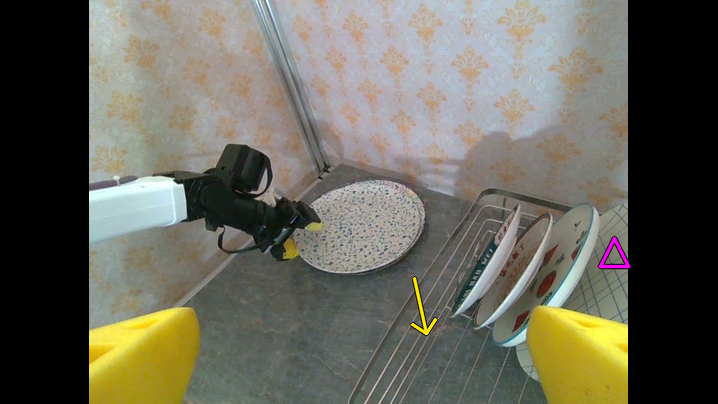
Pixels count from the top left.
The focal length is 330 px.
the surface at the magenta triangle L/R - Right
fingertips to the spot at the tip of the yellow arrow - 18 inches
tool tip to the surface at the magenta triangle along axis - 10 inches
